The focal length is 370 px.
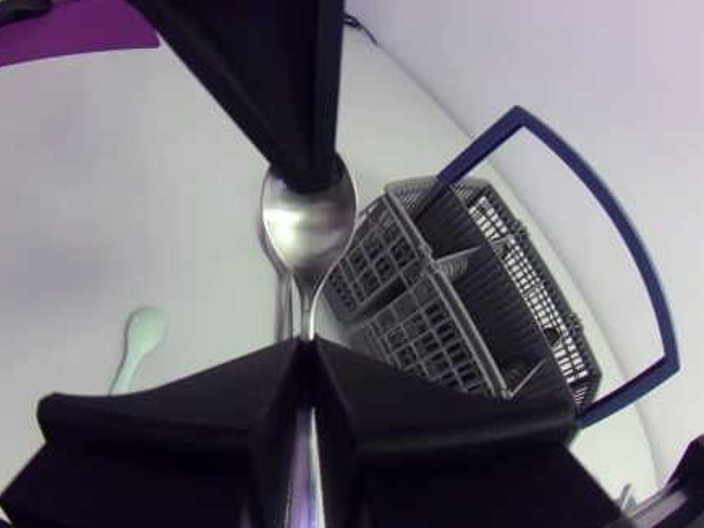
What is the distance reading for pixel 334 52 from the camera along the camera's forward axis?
67 millimetres

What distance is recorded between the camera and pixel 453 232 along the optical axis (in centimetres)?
28.6

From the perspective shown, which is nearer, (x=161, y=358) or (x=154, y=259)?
(x=161, y=358)

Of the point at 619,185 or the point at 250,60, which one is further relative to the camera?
the point at 619,185

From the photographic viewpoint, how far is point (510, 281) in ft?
0.841

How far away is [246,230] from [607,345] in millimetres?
667

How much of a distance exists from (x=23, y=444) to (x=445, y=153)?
652 mm

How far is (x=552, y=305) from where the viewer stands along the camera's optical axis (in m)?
0.300

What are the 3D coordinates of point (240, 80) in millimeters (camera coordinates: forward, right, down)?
(75, -25, -43)

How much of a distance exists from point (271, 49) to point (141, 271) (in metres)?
0.227

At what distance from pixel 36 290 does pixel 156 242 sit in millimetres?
106

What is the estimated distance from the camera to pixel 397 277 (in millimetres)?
241

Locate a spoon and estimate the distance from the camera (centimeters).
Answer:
[301,219], 10.9 centimeters

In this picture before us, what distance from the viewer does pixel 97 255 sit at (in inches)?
9.01

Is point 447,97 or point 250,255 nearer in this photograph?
point 250,255

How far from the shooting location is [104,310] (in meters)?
0.213

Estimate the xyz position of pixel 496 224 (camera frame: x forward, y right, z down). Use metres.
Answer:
(0.335, 0.139, -0.037)

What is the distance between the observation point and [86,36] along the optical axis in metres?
0.340
